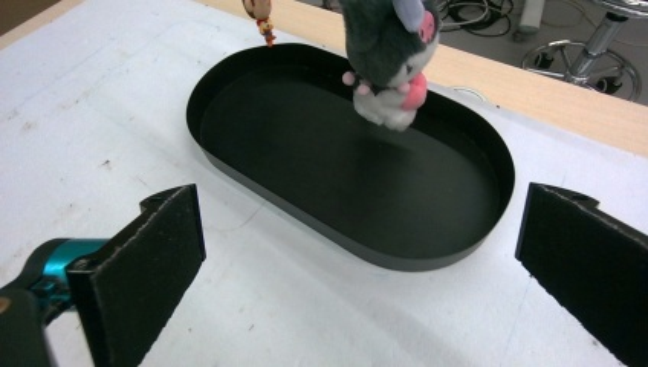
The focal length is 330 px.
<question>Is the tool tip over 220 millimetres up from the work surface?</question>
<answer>nope</answer>
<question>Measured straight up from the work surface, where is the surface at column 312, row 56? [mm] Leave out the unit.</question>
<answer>24</answer>
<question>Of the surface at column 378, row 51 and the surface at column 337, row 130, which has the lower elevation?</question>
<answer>surface at column 337, row 130</answer>
